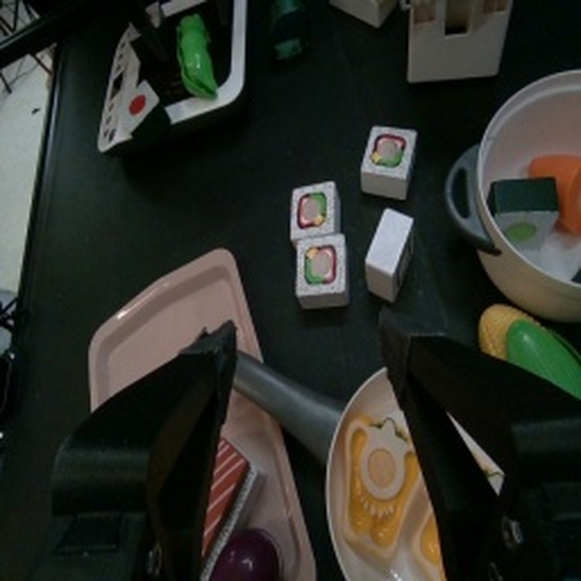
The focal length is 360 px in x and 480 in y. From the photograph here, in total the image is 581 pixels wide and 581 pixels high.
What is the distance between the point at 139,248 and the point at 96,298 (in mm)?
54

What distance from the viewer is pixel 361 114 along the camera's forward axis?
1.088ft

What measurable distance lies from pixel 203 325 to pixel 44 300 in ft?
0.616

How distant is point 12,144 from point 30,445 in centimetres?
189.3

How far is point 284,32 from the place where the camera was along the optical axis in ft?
1.208

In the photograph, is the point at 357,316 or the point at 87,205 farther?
the point at 87,205

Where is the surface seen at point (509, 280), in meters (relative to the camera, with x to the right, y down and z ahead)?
(0.133, -0.004, 0.217)

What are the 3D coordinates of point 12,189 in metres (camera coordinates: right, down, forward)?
(-1.236, -0.329, 1.558)

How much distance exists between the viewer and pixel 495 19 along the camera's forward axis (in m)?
0.269

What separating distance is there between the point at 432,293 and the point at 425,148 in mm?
103

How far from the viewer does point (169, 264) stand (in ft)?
1.089

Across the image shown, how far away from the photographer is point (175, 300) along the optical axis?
315 millimetres

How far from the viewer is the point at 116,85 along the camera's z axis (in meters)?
0.413

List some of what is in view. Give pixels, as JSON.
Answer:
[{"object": "pink board", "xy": [160, 355]}]

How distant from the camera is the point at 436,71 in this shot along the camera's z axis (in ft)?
1.012

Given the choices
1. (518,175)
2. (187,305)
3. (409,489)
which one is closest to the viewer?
(409,489)

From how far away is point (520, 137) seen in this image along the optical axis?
238 millimetres

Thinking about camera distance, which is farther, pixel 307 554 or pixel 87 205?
pixel 87 205
